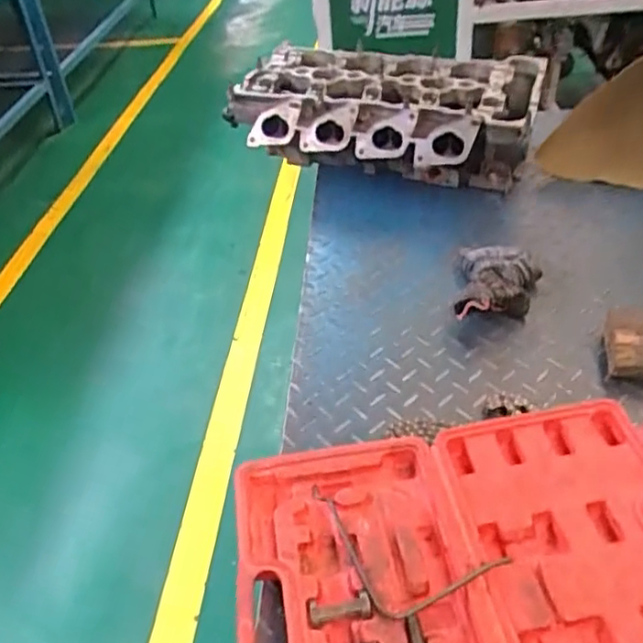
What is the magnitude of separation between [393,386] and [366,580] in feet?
0.825

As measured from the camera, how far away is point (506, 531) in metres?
0.563

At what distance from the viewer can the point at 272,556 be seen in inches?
21.40

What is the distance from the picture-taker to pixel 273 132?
41.35 inches

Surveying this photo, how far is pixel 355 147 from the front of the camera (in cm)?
97.6

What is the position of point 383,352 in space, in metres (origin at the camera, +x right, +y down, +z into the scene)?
(0.076, 0.038, 0.781)

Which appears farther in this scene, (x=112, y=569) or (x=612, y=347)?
(x=112, y=569)

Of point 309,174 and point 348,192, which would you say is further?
point 309,174

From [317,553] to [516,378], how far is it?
31.7 cm

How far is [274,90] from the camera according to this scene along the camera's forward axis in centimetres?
106.8

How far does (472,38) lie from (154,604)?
1.776 metres

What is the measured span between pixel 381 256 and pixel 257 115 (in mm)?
324

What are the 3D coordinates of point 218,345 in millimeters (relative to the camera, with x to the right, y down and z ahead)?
(-307, 72, 1894)

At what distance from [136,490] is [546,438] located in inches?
49.53

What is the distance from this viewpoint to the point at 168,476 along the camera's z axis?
1.602 metres

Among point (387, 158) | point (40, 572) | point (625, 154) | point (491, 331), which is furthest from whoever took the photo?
point (40, 572)

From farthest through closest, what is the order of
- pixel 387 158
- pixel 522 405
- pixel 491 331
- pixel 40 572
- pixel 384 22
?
pixel 384 22 > pixel 40 572 > pixel 387 158 > pixel 491 331 > pixel 522 405

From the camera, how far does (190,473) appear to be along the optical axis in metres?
1.586

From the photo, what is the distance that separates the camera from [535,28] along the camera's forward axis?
1.801 meters

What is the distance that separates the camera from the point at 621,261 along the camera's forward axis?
0.879m

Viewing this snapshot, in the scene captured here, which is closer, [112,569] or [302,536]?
[302,536]

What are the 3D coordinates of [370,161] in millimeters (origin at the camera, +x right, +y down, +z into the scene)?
(78, -254, 1011)

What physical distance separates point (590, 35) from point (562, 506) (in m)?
1.938
